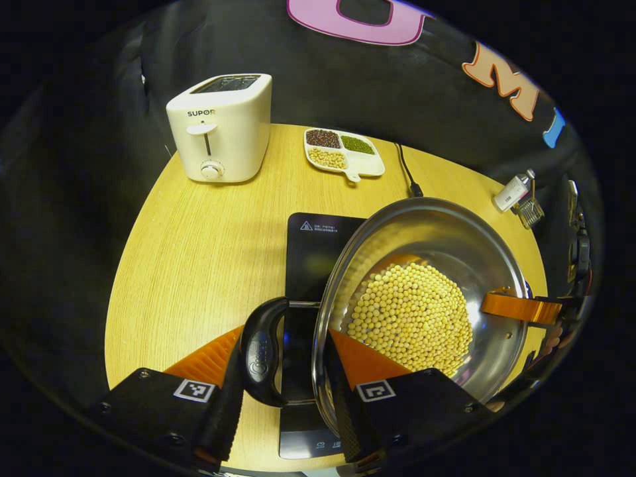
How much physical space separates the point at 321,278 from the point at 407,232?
0.322 ft

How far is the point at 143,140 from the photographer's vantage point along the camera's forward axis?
13.61 inches

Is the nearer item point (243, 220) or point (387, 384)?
point (387, 384)

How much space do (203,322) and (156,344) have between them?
0.224ft

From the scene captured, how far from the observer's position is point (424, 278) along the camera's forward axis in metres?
0.21

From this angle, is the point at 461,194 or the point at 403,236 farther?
the point at 461,194

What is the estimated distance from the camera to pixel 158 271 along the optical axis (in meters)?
0.20

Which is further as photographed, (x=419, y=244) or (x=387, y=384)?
(x=419, y=244)

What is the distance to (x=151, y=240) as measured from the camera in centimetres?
21.5

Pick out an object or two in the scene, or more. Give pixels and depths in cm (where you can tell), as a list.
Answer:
- shiny steel pot [425,265]: 22.1 cm
- black glass induction cooktop [319,252]
- round wooden table [193,265]: 21.5 cm

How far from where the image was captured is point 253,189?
0.30m

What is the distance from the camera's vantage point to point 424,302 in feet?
0.67

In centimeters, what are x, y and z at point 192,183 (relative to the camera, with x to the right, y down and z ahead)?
(-19.3, -10.1, 27.8)

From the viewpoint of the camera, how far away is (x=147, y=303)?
0.17 m

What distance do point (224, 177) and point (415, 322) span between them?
12.58 inches

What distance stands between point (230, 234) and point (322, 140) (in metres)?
0.28

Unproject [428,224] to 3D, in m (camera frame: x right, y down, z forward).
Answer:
(0.112, -0.016, 0.194)

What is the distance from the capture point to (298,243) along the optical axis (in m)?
0.21
